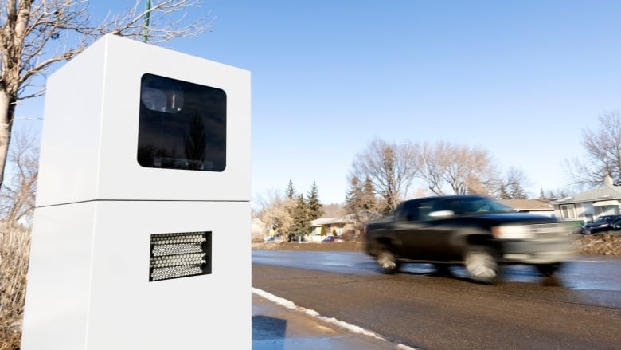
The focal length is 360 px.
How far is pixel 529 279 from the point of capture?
763 cm

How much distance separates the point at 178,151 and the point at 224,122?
0.36m

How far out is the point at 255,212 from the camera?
258ft

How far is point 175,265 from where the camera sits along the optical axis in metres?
1.99

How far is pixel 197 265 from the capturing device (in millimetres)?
2064

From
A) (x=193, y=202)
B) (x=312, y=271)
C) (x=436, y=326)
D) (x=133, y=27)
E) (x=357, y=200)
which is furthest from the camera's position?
(x=357, y=200)

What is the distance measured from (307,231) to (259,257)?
40.6 m

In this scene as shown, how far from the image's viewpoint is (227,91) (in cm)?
229

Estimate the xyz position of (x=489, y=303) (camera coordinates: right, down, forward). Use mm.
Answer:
(2825, 2026, 5766)

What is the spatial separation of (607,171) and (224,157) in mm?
52745

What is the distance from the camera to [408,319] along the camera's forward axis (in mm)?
5129

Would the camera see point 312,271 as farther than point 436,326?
Yes

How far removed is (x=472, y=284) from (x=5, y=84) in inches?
330

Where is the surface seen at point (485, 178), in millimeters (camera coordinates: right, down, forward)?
(21888, 399, 45688)

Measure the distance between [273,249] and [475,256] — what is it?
2503 centimetres

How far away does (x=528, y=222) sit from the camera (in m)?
6.67

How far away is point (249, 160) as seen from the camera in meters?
2.33

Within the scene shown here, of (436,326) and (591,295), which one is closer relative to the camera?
(436,326)

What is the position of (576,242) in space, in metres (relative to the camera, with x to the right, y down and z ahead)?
(10.68, 2.71, 14.63)

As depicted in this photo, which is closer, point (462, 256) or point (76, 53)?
point (76, 53)

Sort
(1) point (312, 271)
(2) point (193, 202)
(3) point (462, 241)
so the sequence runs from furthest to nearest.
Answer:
(1) point (312, 271)
(3) point (462, 241)
(2) point (193, 202)

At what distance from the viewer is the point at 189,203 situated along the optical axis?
2.03m

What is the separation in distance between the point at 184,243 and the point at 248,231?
387mm
